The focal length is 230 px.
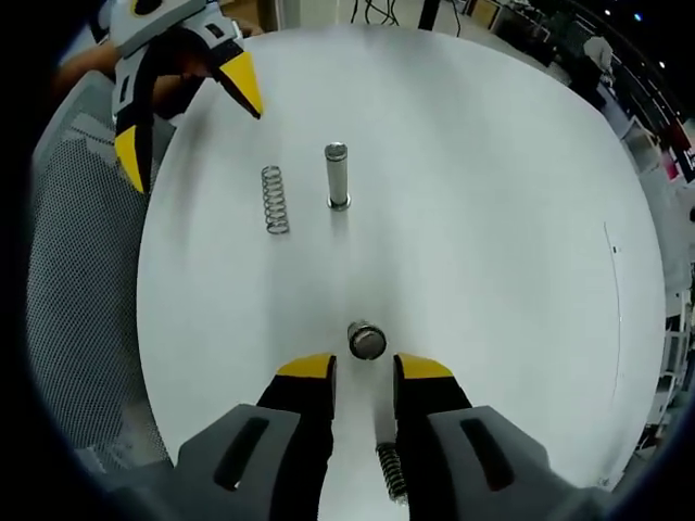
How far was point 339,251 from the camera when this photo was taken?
6.05 inches

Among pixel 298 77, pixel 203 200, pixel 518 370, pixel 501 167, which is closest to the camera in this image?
pixel 518 370

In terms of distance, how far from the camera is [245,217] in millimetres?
158

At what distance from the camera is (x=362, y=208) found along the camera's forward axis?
163 millimetres

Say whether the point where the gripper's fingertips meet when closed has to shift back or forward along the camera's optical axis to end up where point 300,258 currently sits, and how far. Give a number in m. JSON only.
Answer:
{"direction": "forward", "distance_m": 0.026}

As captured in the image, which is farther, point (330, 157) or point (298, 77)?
point (298, 77)

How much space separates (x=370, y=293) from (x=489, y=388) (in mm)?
117

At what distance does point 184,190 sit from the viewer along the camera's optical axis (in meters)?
0.17

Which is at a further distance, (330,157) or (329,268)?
(329,268)

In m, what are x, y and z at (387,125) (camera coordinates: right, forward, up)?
(0.029, 0.187, 0.122)

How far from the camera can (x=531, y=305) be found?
0.15 m

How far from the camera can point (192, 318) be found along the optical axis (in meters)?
0.14

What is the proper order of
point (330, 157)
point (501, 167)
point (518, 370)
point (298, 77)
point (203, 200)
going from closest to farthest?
point (330, 157)
point (518, 370)
point (203, 200)
point (501, 167)
point (298, 77)

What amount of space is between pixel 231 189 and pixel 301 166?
6.1cm

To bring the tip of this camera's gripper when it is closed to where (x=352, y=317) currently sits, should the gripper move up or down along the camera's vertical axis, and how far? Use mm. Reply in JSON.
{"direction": "up", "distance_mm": 24}

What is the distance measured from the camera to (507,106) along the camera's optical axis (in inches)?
8.59

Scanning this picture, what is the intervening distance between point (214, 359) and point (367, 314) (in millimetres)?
115

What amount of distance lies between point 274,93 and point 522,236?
0.29 m

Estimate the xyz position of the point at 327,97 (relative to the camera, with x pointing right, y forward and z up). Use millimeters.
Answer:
(-30, 197, 168)

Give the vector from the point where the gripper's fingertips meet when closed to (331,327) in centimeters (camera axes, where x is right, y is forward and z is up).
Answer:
(-1.9, 1.5, 1.8)

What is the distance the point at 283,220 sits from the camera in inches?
6.19

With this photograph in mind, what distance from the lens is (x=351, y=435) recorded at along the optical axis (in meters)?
0.12

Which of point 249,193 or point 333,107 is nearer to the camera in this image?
point 249,193

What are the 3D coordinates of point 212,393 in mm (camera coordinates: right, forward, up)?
(-105, 122, -100)

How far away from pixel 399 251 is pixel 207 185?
171 mm

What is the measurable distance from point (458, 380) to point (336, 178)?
0.15 meters

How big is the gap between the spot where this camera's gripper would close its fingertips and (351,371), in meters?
0.01
